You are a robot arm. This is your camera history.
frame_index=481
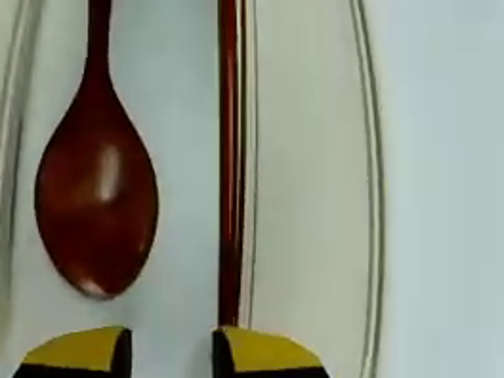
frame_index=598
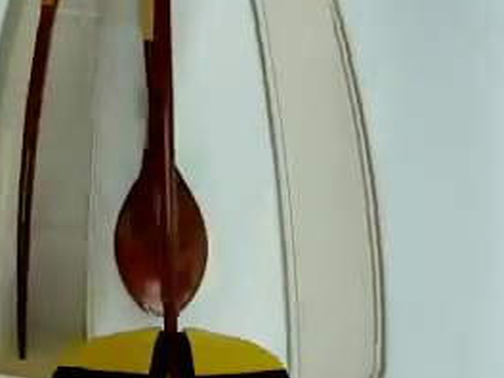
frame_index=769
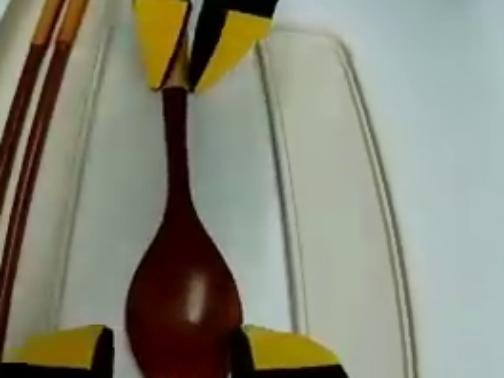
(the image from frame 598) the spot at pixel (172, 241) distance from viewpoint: 0.133 m.
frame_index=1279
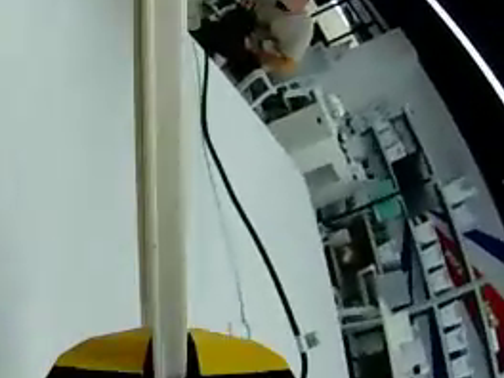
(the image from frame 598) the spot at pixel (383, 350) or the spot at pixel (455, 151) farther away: The spot at pixel (455, 151).
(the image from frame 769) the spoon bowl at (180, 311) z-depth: 0.125 m.
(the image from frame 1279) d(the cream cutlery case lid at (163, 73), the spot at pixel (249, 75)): 2.178 m.
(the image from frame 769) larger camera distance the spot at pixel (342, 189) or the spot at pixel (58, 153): The spot at pixel (342, 189).
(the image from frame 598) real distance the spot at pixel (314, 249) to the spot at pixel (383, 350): 0.072 m.
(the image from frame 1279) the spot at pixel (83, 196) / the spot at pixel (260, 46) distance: 2.002 m.
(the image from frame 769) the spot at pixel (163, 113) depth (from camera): 0.172 m.
